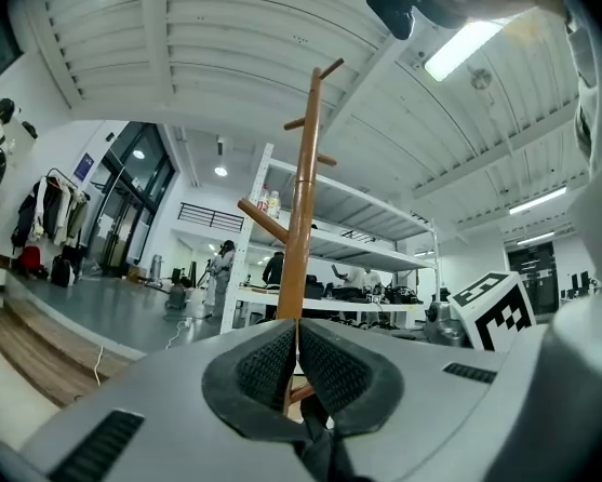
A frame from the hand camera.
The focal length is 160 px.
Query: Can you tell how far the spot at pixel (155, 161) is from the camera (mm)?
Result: Estimated at 3719 millimeters.
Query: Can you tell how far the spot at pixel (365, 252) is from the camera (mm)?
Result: Estimated at 1227 millimeters.
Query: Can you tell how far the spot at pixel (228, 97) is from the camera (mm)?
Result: Estimated at 1371 millimeters.
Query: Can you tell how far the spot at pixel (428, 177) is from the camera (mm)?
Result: Estimated at 2169 millimeters.
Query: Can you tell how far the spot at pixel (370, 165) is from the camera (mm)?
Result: Estimated at 2224 millimeters.
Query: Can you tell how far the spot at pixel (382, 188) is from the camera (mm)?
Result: Estimated at 2674 millimeters.
